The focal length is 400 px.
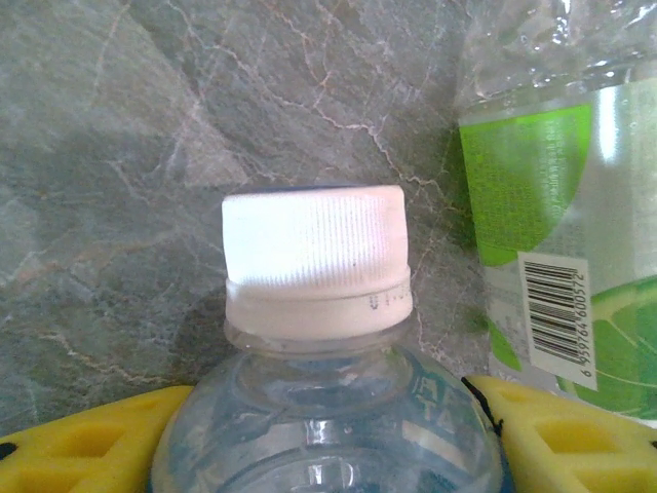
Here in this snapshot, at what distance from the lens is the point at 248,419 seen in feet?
0.211

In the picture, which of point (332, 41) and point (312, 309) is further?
point (332, 41)

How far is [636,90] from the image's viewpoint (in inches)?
2.94

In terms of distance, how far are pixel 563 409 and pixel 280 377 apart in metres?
0.050

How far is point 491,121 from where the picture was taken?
3.82 inches

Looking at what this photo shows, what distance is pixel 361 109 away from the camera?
0.104 meters

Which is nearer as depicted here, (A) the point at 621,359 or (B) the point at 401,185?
(A) the point at 621,359

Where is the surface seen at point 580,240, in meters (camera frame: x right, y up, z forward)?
(0.056, 0.001, 0.088)

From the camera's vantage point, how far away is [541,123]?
8.6 centimetres

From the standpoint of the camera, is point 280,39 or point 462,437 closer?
point 462,437

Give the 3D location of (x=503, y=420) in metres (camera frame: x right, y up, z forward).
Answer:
(0.031, -0.030, 0.069)

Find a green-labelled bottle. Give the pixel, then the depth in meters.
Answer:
(554,236), 0.092 meters

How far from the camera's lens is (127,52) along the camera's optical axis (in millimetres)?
79

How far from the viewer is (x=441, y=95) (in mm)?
116

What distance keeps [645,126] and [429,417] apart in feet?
0.221

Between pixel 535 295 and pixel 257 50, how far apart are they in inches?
3.51

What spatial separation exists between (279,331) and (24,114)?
62mm

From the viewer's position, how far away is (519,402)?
0.075m
